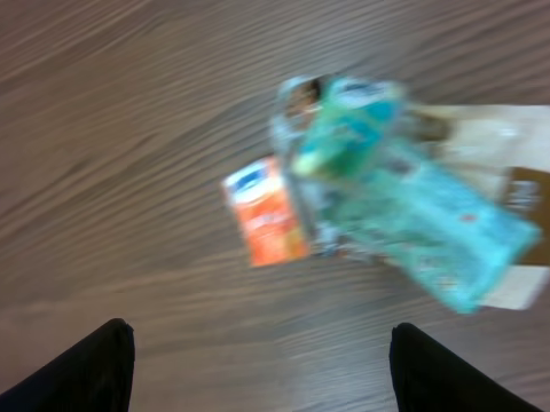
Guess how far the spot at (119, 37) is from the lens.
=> ~31.0 cm
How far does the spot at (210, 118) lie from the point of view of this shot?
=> ~31.1 cm
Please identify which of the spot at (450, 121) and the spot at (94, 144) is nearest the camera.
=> the spot at (450, 121)
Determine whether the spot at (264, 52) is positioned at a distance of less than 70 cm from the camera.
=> yes
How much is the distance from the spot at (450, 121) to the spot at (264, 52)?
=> ~14.9 cm
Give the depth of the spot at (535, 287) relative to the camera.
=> ~28.2 cm
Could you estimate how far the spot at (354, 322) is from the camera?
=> ~32.5 cm
